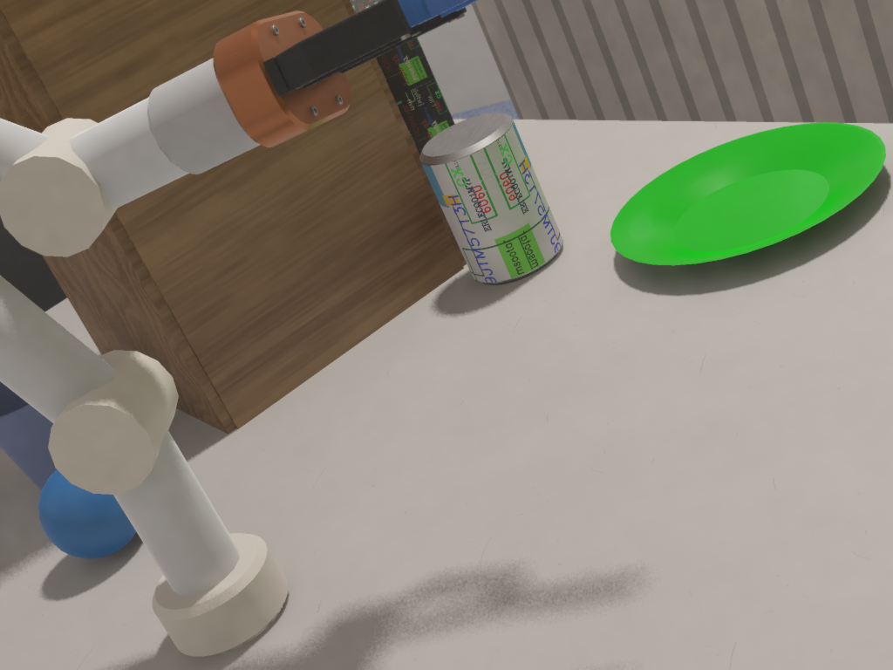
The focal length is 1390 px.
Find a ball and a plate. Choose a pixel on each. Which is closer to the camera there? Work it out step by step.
Ball: at (82, 519), depth ≈ 87.6 cm
Plate: at (747, 194), depth ≈ 98.6 cm
Depths: 87.6 < 98.6
Answer: ball
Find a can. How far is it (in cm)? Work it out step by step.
Position in the image: (492, 199)
Opposite edges: (459, 122), (525, 277)
Size in pixels = √((525 − 459)² + (277 − 122)²) = 168 px
Real size ≈ 12.5 cm
Distance from the camera = focal length × real size / size in pixels = 1390 × 12.5 / 168 = 103.4 cm
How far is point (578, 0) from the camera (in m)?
1.555
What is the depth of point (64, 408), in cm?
70.5
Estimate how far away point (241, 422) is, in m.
1.004
